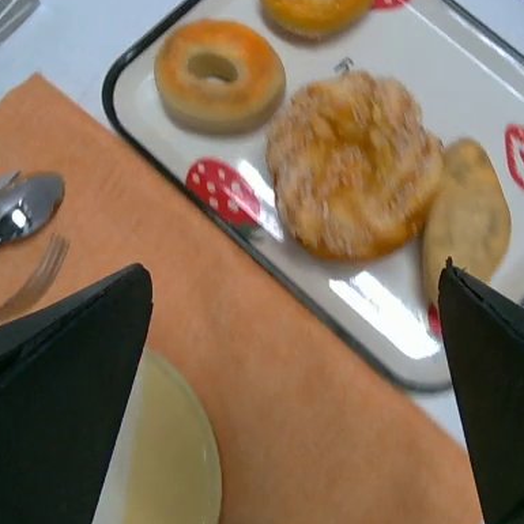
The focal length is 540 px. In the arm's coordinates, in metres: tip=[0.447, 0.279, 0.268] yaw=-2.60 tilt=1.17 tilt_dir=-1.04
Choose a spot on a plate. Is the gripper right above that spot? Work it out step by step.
Plate: pixel (161, 490)
Spot straight below the gripper: (294, 333)
Error right in the picture ≈ -0.086 m
Error up in the picture ≈ -0.101 m
Picture right, in the arm's axes = (cos(yaw), sin(yaw)) = (cos(-2.60), sin(-2.60)) = (-0.857, -0.516)
Picture up, in the arm's axes = (-sin(yaw), cos(yaw)) = (0.516, -0.857)
Move = error right · picture right + error up · picture up = -0.086 · (-0.857, -0.516) + (-0.101) · (0.516, -0.857) = (0.022, 0.131) m
New position = tip + move = (0.447, 0.279) + (0.022, 0.131) = (0.469, 0.410) m
Distance to move = √(0.022² + 0.131²) = 0.133 m
Lined up (within 0.02 m)? 0.133 ≥ 0.02, so no
